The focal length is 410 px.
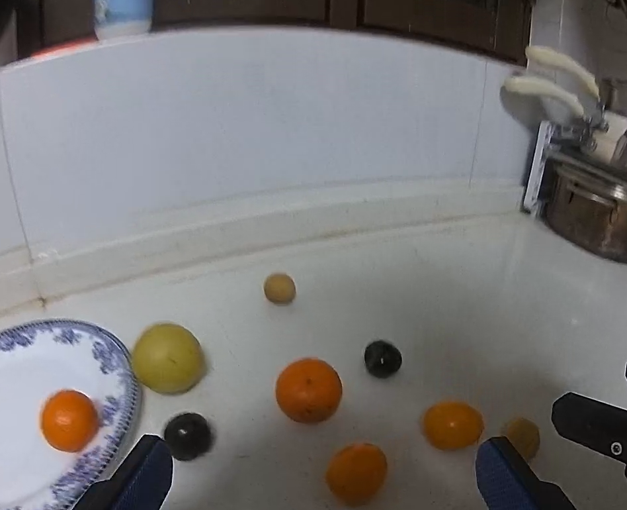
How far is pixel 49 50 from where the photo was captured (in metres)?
0.327

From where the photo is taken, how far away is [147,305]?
358 millimetres

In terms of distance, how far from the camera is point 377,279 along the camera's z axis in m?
0.406

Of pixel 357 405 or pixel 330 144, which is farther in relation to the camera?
pixel 330 144

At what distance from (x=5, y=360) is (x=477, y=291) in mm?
456

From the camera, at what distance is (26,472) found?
0.181 meters

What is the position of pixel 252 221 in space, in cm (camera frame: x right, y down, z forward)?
(-6.6, -3.7, 44.1)

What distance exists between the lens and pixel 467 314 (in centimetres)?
35.6

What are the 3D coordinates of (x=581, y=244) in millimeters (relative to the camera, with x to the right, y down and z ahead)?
(402, -33, 520)

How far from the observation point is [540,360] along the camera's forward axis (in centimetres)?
29.8

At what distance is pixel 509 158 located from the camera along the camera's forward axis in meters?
0.595

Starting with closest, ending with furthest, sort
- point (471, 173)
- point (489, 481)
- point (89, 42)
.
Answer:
point (489, 481)
point (89, 42)
point (471, 173)

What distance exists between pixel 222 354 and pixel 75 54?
0.307 m

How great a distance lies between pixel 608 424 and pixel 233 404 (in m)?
0.220

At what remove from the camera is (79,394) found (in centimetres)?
21.2

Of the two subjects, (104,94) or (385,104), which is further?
(385,104)

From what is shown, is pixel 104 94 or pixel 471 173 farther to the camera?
pixel 471 173

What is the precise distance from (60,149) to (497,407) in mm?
435

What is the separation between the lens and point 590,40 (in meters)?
0.546

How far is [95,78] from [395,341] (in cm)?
36.0

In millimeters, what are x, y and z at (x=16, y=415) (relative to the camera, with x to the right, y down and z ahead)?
(-219, 105, 221)

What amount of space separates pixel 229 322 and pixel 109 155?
20.4 cm

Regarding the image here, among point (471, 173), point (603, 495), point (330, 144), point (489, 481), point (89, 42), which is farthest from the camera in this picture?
point (471, 173)
